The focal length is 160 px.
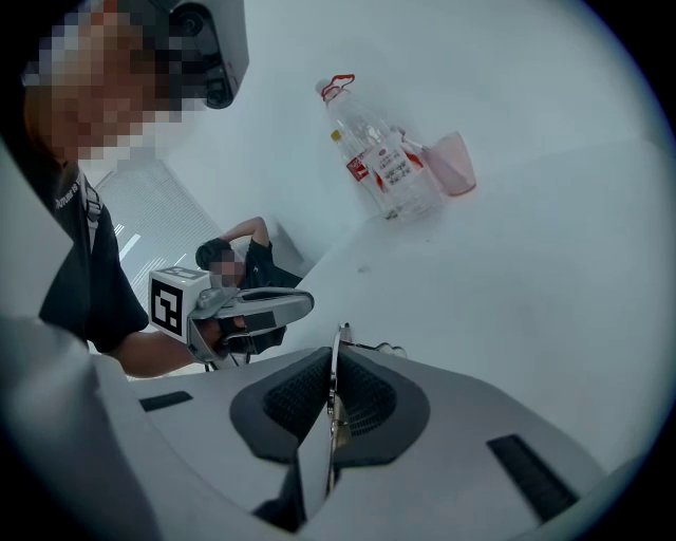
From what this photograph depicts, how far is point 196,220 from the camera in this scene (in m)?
0.944

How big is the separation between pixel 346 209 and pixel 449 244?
0.387 metres

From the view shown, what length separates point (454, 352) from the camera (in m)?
0.095

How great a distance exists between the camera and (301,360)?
8.1 centimetres

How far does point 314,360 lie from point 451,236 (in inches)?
8.50

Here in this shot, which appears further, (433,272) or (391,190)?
(391,190)

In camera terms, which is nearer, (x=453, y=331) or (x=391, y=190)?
(x=453, y=331)

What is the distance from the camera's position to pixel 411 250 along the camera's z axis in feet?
0.751

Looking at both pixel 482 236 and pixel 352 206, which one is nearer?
pixel 482 236

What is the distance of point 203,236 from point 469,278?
4.672ft

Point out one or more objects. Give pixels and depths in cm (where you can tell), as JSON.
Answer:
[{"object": "clip", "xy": [338, 411]}, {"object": "bottle", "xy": [380, 159], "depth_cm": 22.4}]

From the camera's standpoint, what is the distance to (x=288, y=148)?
1.464ft

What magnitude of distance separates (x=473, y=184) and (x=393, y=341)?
0.281 m

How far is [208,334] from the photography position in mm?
142

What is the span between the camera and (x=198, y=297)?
148 millimetres

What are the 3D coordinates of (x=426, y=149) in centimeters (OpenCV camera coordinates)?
(15.6, -20.6, 21.8)

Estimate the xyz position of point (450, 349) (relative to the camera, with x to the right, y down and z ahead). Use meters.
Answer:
(0.087, 0.062, 0.099)

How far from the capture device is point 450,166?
20.6 centimetres
